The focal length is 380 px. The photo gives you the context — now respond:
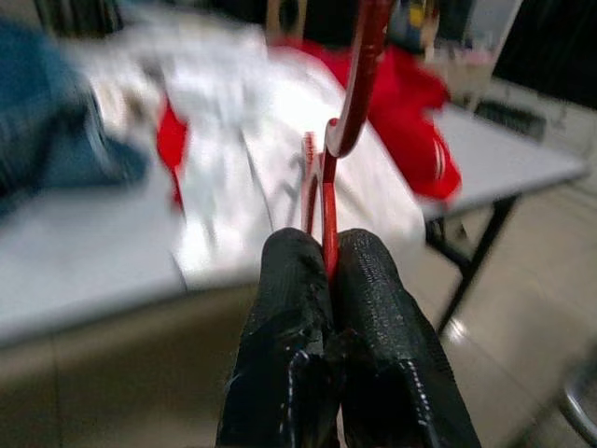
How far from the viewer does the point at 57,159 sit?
0.838 feet

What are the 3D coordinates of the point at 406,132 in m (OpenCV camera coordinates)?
(0.114, -0.090, 0.392)

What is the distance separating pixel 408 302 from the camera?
6.7cm

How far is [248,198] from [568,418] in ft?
1.864

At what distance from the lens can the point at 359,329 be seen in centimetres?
6.2

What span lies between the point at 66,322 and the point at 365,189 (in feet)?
0.752

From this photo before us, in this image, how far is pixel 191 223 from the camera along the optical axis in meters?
0.267

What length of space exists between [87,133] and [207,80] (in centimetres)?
18.9

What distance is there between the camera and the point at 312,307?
0.207 ft

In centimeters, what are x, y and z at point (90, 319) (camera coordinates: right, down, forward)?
(-11.8, 5.8, 21.3)

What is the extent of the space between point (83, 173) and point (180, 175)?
72 millimetres

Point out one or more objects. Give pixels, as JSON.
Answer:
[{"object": "thin red plastic hanger", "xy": [350, 113]}]

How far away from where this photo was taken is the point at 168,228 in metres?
0.281

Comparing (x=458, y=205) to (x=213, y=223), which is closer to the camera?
(x=213, y=223)

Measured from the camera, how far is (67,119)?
259 millimetres

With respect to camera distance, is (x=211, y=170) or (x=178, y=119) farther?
(x=178, y=119)

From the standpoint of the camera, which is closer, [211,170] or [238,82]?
[211,170]

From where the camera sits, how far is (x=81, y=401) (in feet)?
2.742
